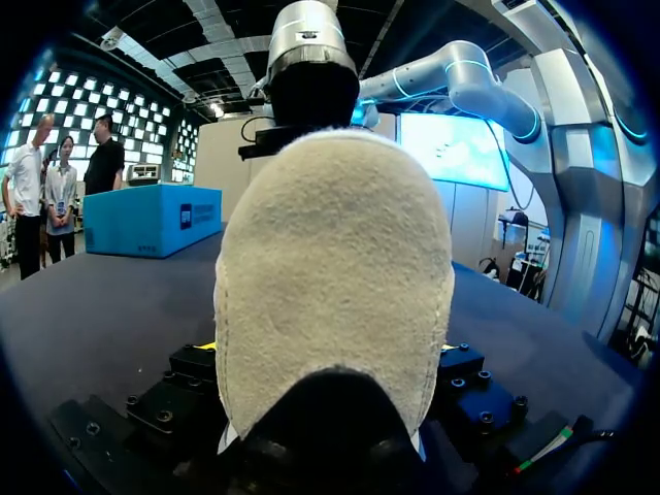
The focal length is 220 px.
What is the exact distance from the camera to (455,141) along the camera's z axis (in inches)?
59.16

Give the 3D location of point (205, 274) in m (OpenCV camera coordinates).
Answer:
(-0.179, 0.033, 0.283)

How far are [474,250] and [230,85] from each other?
601.4 cm

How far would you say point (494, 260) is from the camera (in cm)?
220.3

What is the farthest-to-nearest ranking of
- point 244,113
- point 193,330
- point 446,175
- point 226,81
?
point 244,113
point 226,81
point 446,175
point 193,330

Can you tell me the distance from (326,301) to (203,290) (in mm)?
243

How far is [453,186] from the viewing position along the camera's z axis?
217.1cm

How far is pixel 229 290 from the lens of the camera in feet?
0.168

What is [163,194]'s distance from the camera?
305mm

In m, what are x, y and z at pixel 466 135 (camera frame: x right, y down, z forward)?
(1.220, -1.031, 1.433)

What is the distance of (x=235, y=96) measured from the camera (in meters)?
4.286

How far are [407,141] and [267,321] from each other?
212.4cm

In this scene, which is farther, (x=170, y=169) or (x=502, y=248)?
(x=170, y=169)

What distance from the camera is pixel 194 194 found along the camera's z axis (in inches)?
17.49

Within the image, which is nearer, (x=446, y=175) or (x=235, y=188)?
(x=446, y=175)

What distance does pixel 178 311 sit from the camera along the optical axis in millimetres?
176

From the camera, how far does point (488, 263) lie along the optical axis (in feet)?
7.177

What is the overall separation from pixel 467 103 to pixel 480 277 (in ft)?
1.234

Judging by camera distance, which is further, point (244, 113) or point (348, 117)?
point (244, 113)

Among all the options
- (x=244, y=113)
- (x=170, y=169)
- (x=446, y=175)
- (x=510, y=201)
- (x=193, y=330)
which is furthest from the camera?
(x=244, y=113)

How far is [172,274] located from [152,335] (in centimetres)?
16.3

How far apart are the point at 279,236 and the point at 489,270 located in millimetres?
2835

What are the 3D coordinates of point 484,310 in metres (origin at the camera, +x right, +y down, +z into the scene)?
(0.201, 0.075, 0.222)
